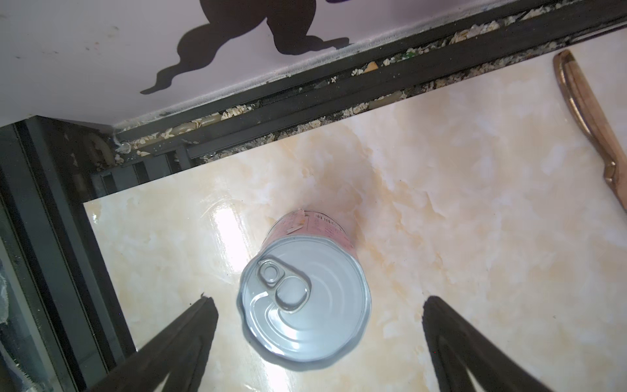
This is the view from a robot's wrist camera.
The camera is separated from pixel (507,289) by 18.7 centimetres.
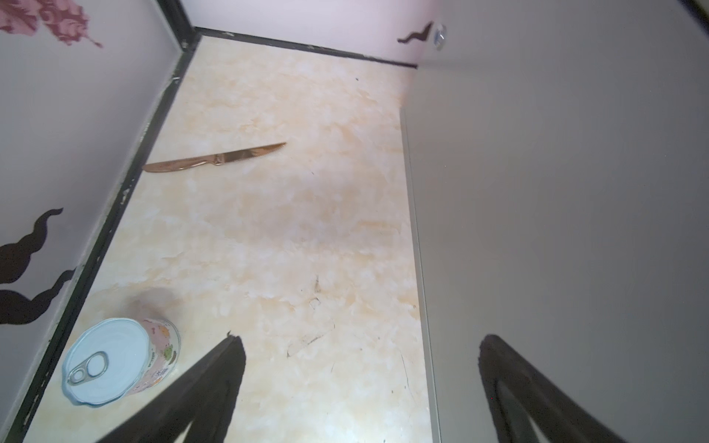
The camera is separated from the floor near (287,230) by 37.8 centimetres.
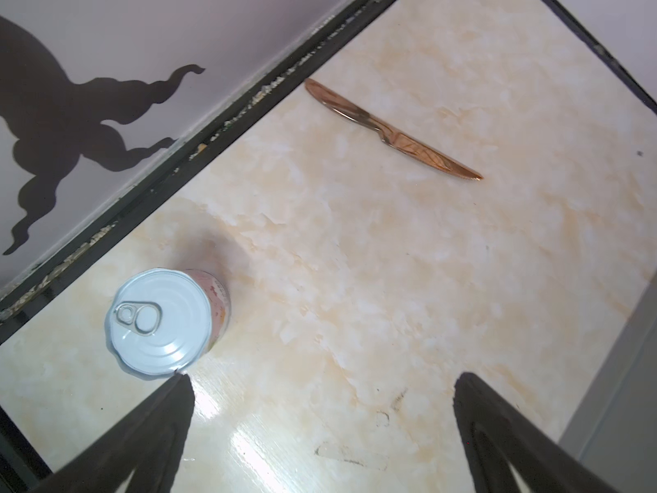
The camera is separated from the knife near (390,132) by 30.0 centimetres.
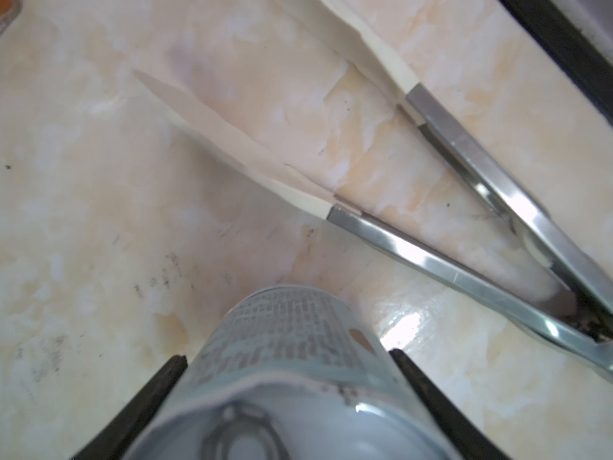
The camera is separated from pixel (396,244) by 9.8 centimetres.
